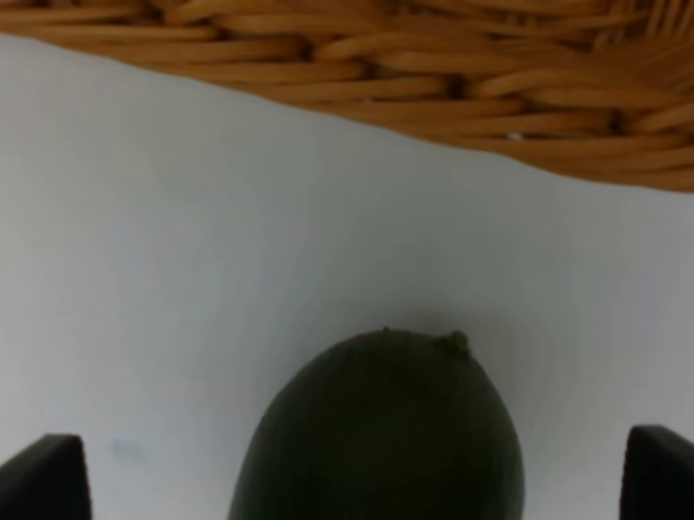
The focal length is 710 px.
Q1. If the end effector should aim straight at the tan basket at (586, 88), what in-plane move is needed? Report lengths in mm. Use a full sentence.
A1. In the plane normal to the approach direction, the tool must move to align with the tan basket at (586, 88) by 57 millimeters right and 51 millimeters up.

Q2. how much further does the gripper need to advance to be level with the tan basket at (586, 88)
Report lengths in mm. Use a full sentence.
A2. The gripper's remaining advance to be level with the tan basket at (586, 88) is 68 millimeters.

